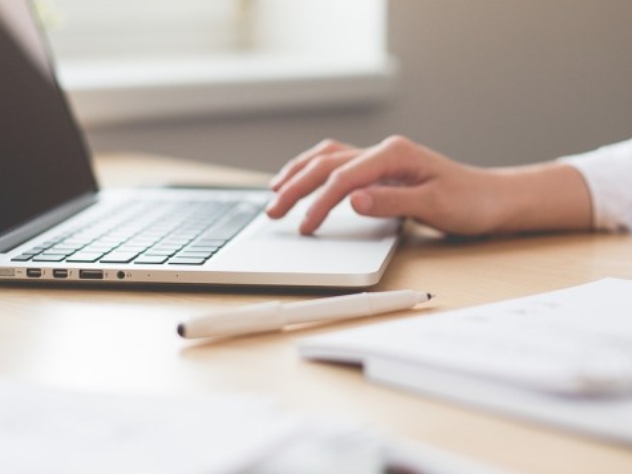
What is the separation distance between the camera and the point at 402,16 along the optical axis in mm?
1789

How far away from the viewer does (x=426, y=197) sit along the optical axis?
0.92 m

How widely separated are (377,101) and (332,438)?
136cm

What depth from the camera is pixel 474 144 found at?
6.21 ft

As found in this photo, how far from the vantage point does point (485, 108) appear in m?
1.89

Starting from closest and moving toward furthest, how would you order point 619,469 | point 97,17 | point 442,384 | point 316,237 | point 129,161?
1. point 619,469
2. point 442,384
3. point 316,237
4. point 129,161
5. point 97,17

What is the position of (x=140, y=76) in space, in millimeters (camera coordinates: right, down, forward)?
(-232, -212, 1608)

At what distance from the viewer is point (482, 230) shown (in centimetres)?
95

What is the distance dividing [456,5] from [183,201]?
0.90 m

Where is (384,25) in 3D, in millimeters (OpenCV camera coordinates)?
(100, -308, 1776)

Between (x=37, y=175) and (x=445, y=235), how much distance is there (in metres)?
0.33

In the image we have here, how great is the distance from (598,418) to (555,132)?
1.53m

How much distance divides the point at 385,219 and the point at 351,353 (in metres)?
0.42

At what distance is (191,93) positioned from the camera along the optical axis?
160 centimetres

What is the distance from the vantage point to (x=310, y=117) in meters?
1.74

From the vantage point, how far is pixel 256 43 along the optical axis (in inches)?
78.3

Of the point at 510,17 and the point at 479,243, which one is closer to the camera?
the point at 479,243

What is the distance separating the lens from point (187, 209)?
1007 millimetres

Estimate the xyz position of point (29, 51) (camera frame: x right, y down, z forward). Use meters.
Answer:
(-0.25, -0.17, 1.08)

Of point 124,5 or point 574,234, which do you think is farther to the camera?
point 124,5

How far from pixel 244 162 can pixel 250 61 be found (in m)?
0.21

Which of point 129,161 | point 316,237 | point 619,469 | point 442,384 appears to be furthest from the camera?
point 129,161

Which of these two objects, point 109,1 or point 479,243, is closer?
point 479,243
